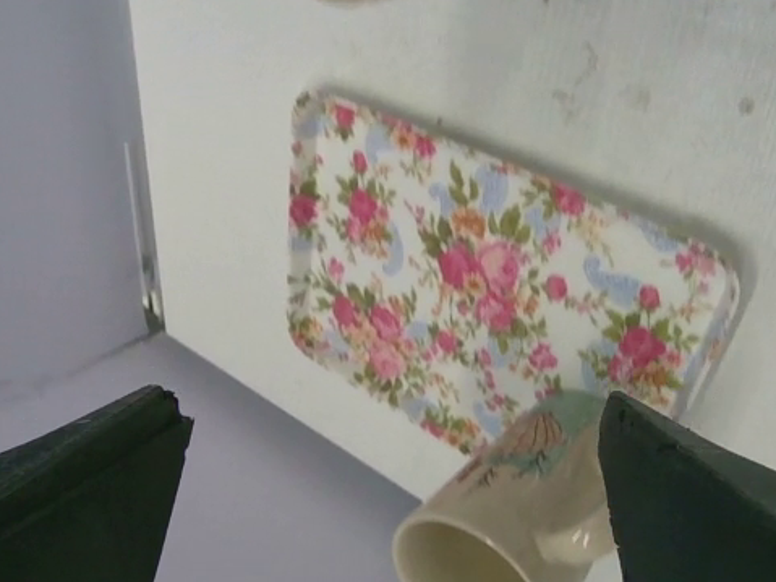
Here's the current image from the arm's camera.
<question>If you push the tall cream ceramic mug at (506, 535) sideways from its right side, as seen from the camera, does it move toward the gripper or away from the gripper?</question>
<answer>Toward the gripper.</answer>
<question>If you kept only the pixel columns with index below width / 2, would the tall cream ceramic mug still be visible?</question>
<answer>No.</answer>
